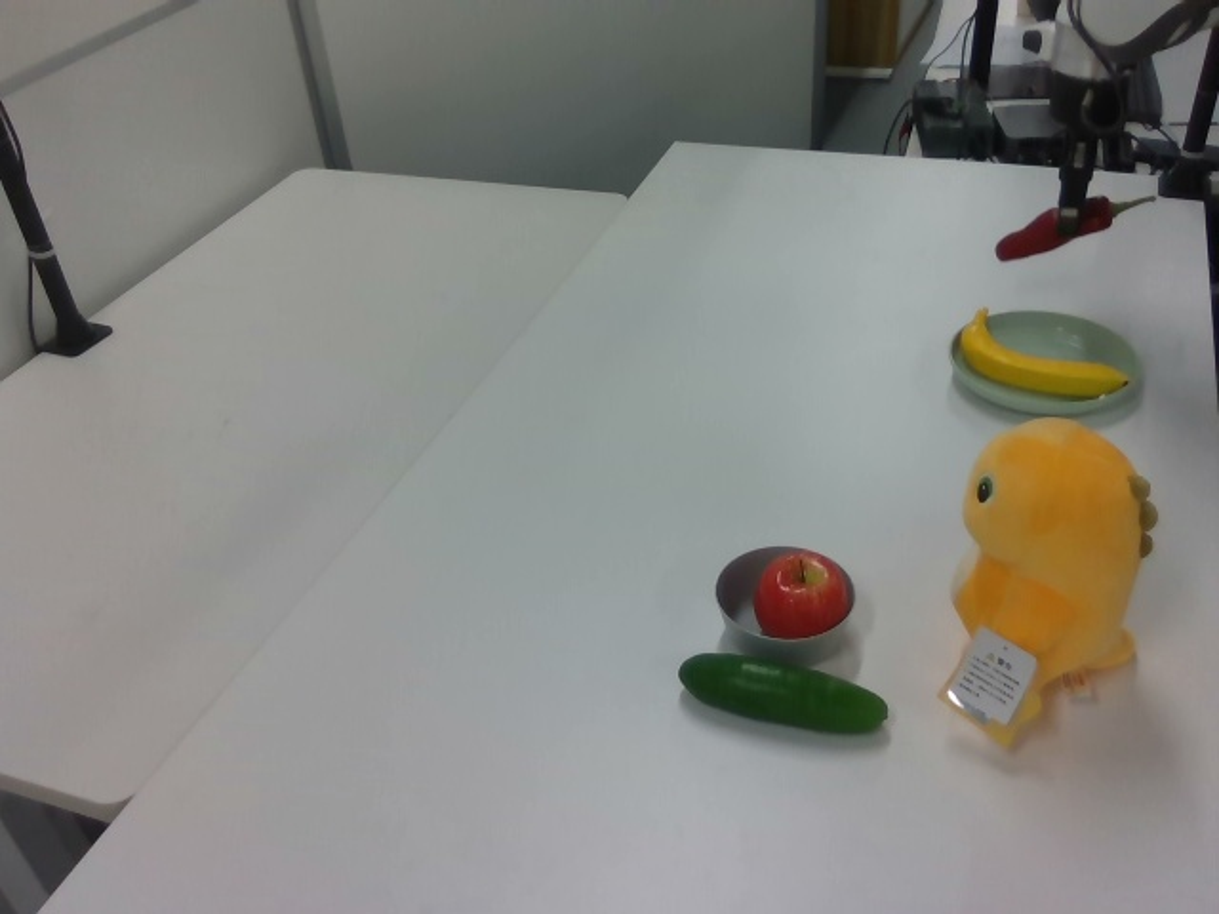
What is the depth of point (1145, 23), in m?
1.018
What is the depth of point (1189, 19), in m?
1.006
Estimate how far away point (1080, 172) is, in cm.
121.4
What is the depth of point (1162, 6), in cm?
100.3
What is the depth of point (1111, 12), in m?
1.030
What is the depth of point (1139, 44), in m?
1.034
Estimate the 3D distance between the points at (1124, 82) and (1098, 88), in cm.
3.2
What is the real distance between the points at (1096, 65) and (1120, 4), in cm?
15.1
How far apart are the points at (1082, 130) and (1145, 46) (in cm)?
18.3
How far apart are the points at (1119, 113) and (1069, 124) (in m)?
0.049
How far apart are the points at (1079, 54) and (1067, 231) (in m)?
0.200
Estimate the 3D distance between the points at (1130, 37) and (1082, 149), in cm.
20.3
